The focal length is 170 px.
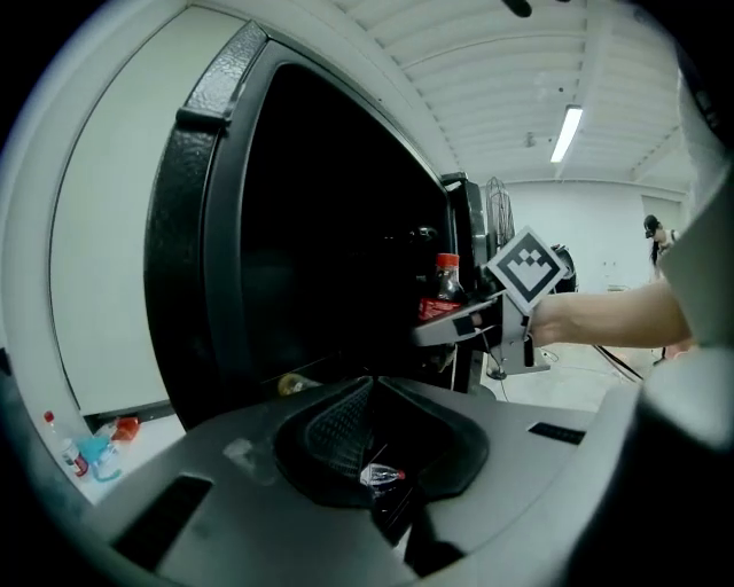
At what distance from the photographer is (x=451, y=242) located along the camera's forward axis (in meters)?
0.29

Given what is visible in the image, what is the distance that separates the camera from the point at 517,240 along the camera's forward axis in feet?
0.47

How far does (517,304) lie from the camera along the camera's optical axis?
14.1 centimetres

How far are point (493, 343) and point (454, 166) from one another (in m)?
3.29

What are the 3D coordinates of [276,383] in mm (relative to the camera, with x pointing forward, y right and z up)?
(342, -209, -207)

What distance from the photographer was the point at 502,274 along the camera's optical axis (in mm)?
148

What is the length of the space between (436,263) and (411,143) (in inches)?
6.18

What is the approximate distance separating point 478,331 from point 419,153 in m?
0.24

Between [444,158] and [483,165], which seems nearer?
[444,158]

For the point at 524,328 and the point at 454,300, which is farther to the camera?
the point at 454,300

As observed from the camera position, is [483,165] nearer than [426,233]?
No

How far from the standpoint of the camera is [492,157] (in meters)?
2.04

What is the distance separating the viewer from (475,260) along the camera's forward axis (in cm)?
28.0

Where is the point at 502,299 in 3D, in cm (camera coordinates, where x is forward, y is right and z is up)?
(15.0, 13.5, -0.7)

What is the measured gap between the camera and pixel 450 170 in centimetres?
225.6

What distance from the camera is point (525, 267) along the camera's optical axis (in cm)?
13.7

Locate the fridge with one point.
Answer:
(321,228)

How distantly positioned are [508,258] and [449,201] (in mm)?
196
